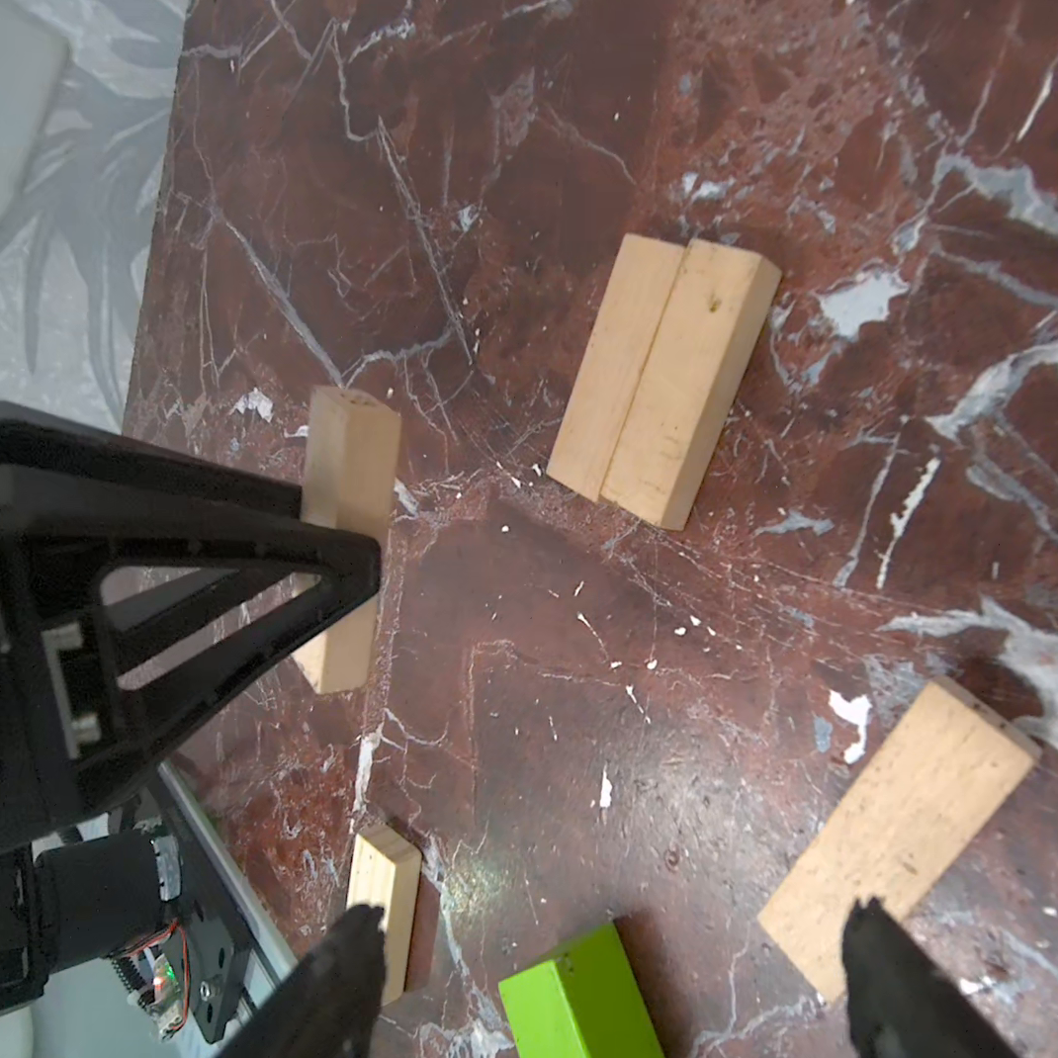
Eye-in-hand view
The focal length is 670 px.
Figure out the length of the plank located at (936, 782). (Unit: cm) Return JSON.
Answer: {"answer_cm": 7.7}
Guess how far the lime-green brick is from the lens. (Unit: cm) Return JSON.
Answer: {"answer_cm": 19.6}
